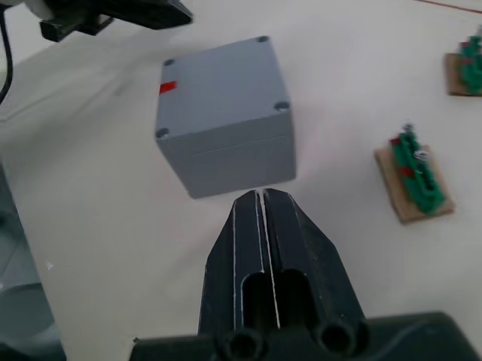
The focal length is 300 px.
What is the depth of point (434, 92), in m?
0.213
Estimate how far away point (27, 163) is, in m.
0.229
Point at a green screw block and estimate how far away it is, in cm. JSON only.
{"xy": [420, 184], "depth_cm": 14.5}
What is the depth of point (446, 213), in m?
0.157
